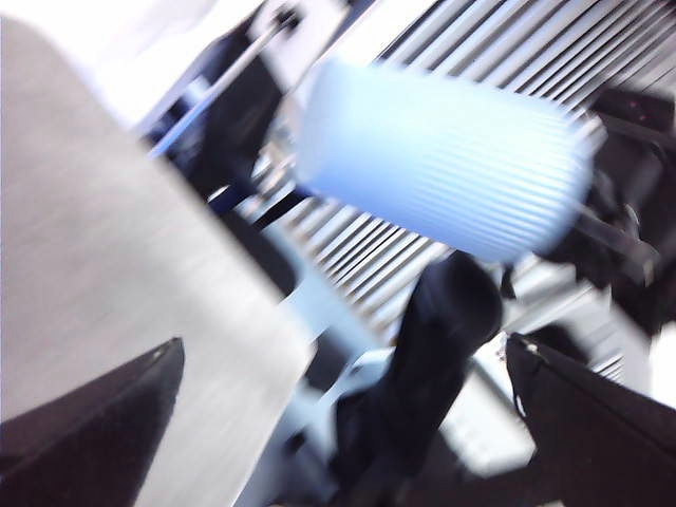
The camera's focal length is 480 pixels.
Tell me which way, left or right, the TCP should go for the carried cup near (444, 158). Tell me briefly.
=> right
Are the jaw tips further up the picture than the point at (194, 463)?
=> Yes.
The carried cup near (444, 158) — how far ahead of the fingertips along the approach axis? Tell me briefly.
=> 9.2cm in the pointing direction.
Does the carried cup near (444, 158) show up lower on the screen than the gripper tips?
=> No.
